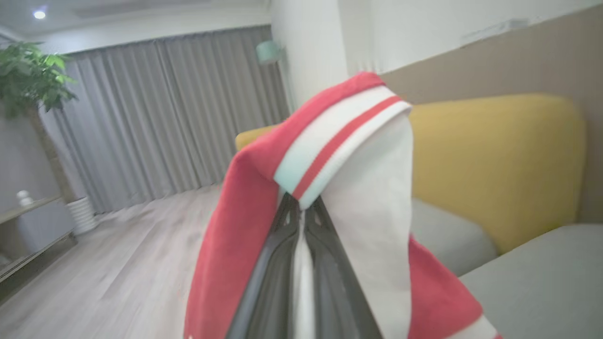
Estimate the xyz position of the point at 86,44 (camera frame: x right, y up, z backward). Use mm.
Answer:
(-2689, 1688, -2710)

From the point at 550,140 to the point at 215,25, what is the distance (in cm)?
373.9

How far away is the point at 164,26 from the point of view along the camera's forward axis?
2926 millimetres

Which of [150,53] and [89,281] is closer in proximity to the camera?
[89,281]

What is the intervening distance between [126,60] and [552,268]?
4130mm

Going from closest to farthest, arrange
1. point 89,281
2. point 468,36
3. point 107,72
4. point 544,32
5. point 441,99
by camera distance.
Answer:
point 544,32, point 468,36, point 441,99, point 89,281, point 107,72

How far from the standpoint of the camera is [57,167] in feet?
7.680

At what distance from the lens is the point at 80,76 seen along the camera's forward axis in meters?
2.792

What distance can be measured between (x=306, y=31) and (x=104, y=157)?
121.32 inches

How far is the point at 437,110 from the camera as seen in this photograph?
839 mm

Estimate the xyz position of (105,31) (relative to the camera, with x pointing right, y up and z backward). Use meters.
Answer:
(-2.470, 1.871, -2.742)

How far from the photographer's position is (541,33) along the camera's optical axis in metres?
0.668

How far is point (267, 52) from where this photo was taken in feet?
9.438

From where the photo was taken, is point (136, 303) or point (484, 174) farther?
point (136, 303)

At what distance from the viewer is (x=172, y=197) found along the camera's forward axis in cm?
321.6

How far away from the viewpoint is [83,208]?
2426 millimetres

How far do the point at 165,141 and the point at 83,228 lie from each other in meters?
1.431

